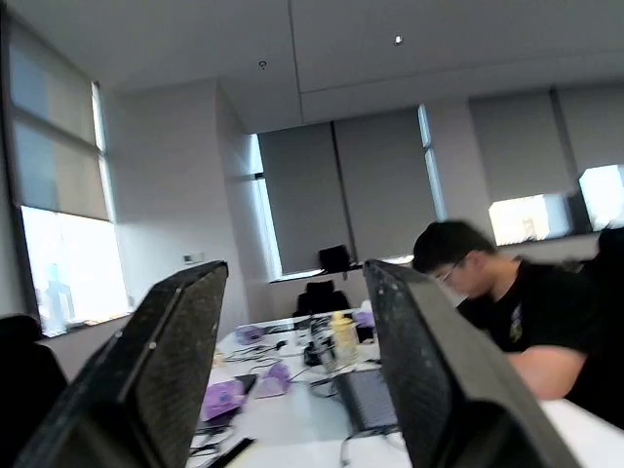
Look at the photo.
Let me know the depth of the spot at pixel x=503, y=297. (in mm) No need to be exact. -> Close to 861mm.
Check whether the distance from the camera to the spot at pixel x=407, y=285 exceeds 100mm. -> No.
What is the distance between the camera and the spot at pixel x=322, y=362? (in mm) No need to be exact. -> Depth: 1066mm.
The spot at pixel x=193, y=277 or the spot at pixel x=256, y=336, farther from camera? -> The spot at pixel x=256, y=336.
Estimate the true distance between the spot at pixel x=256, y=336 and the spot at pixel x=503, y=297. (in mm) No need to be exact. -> approx 1104mm
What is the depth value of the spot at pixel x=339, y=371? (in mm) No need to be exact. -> The spot at pixel x=339, y=371 sits about 973mm away.
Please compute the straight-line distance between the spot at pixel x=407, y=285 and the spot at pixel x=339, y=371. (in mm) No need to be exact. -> approx 986mm
